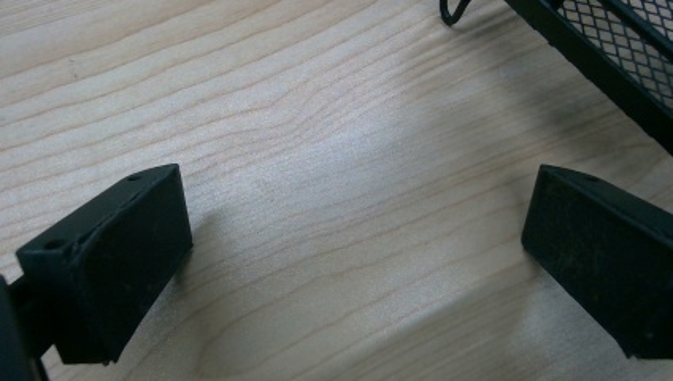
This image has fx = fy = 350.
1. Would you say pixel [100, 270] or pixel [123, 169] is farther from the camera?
pixel [123, 169]
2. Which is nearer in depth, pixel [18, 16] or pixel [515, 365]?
pixel [515, 365]
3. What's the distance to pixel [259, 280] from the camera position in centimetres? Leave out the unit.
9.7
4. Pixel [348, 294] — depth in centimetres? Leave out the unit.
9.7
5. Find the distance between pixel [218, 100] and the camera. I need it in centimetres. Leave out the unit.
11.6
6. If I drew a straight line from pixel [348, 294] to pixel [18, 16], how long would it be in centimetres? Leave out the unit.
15.0
